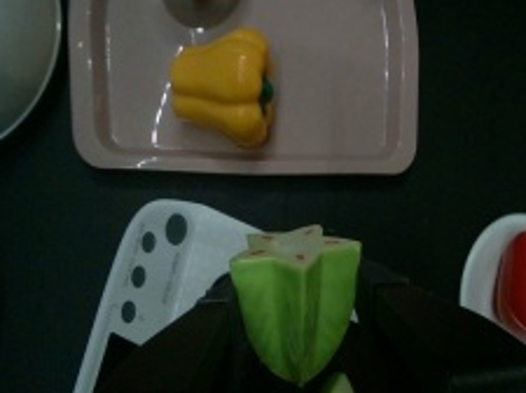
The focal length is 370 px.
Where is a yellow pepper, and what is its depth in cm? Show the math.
Position in the image: (225, 83)
Edge pixels: (171, 87), (272, 87)
Apparent span = 272 - 171 = 101 px
Real span ≈ 6.0 cm
Distance = focal length * real span / apparent span = 370 * 6.0 / 101 = 22.0 cm
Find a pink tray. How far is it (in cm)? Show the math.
Position in the image: (335, 8)
Edge pixels: (71, 49), (417, 49)
Apparent span = 417 - 71 = 346 px
Real span ≈ 23.4 cm
Distance = focal length * real span / apparent span = 370 * 23.4 / 346 = 25.0 cm
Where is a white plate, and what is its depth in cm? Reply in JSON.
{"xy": [480, 274], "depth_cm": 25.5}
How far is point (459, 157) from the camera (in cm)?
27.3
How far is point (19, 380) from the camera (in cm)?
21.9
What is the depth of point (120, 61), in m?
0.243
